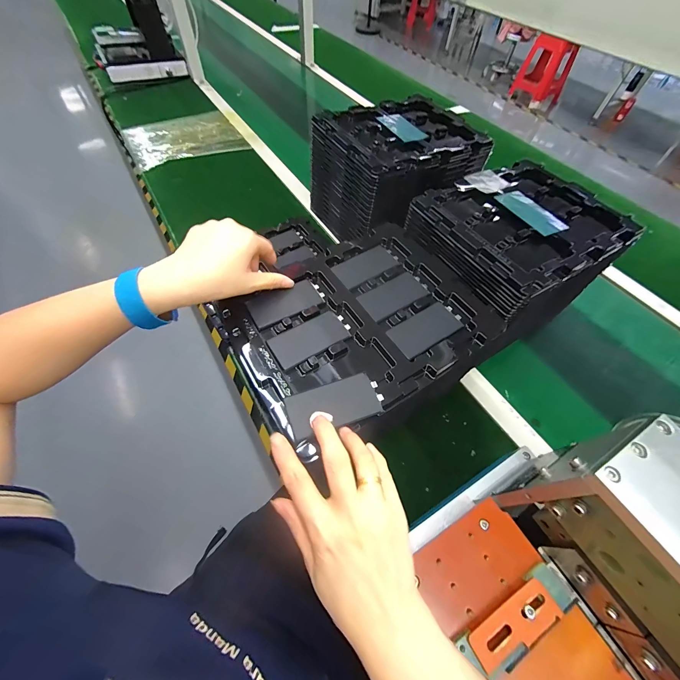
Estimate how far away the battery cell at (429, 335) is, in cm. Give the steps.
Endpoints: (397, 347), (452, 313)
True size ≈ 7.4 cm
Apparent size = √((452 − 397)² + (347 − 313)²) = 65 px
Focal length ≈ 300 px
Distance = focal length × true size ÷ apparent size = 300 × 7.4 ÷ 65 = 34.2 cm
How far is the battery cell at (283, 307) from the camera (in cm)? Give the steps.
Endpoints: (251, 315), (314, 287)
True size ≈ 8.2 cm
Apparent size = √((314 − 251)² + (315 − 287)²) = 69 px
Distance = focal length × true size ÷ apparent size = 300 × 8.2 ÷ 69 = 35.7 cm
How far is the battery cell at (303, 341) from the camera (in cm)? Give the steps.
Endpoints: (274, 357), (342, 323)
True size ≈ 8.5 cm
Apparent size = √((342 − 274)² + (357 − 323)²) = 76 px
Distance = focal length × true size ÷ apparent size = 300 × 8.5 ÷ 76 = 33.6 cm
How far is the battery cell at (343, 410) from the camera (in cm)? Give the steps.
Endpoints: (289, 422), (375, 391)
True size ≈ 8.7 cm
Apparent size = √((375 − 289)² + (422 − 391)²) = 91 px
Distance = focal length × true size ÷ apparent size = 300 × 8.7 ÷ 91 = 28.7 cm
